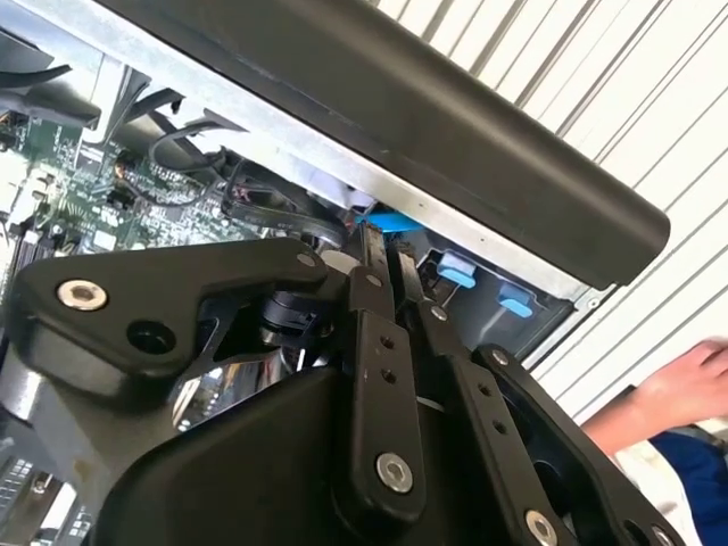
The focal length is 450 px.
Checking: how far is pixel (x=420, y=185) from my camera right now?
=> 15.4 centimetres
Which is at a greater distance from the camera, pixel (x=628, y=333) or pixel (x=691, y=526)?
=> pixel (x=691, y=526)
Given 5 centimetres, is pixel (x=279, y=288) nearer the camera than that? True or false?
=> false
